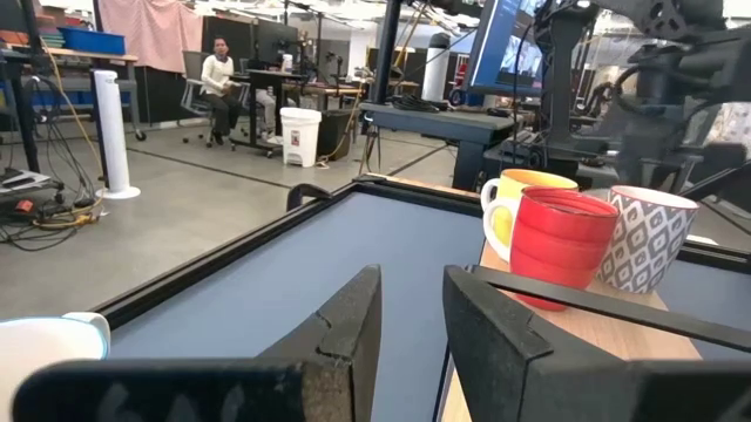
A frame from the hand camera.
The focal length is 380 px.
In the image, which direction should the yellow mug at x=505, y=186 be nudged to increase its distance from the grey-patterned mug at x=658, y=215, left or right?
Left

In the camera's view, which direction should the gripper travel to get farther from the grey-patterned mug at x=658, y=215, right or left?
Left

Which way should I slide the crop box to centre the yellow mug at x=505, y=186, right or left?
Right

